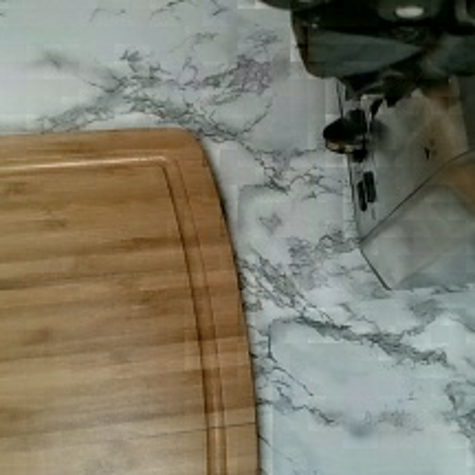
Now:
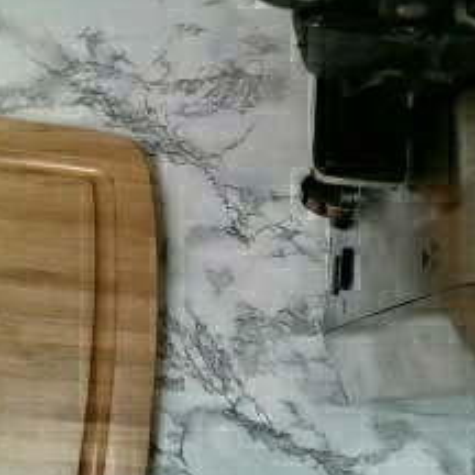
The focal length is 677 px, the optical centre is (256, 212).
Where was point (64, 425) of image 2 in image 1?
[184, 345]
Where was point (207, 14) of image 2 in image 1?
[217, 22]
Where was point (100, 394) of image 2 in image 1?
[204, 320]
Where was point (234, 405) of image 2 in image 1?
[301, 313]
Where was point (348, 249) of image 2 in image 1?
[368, 173]
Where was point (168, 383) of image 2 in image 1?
[249, 307]
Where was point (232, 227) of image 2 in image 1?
[271, 182]
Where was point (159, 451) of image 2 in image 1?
[254, 356]
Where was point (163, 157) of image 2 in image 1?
[207, 139]
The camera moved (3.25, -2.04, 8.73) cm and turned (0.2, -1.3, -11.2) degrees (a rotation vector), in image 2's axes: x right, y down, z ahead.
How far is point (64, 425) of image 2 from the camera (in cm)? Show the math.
Same point in image 1: (184, 345)
Lens distortion: small
Corrected for the turn = (184, 345) rotated by (-0.2, 1.3, 11.2) degrees = (175, 332)
Shift in x = 175 - 64 = 111 px
Pixels from centre = 175 - 256 = -81 px
Depth = (focal length · move right - pixels from centre · move ahead) / shift = (677 · 3.25 - (-81) · 8.73) / 111 = (2200.25 - (-707.13)) / 111 = 2907.38 / 111 = 26.2 cm
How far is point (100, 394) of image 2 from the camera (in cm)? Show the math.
Same point in image 1: (204, 320)
Lens distortion: small
Corrected for the turn = (204, 320) rotated by (-0.2, 1.3, 11.2) degrees = (199, 312)
Shift in x = 199 - 100 = 99 px
Pixels from centre = 199 - 256 = -57 px
Depth = (focal length · move right - pixels from centre · move ahead) / shift = (677 · 3.25 - (-57) · 8.73) / 99 = (2200.25 - (-497.61)) / 99 = 2697.86 / 99 = 27.3 cm
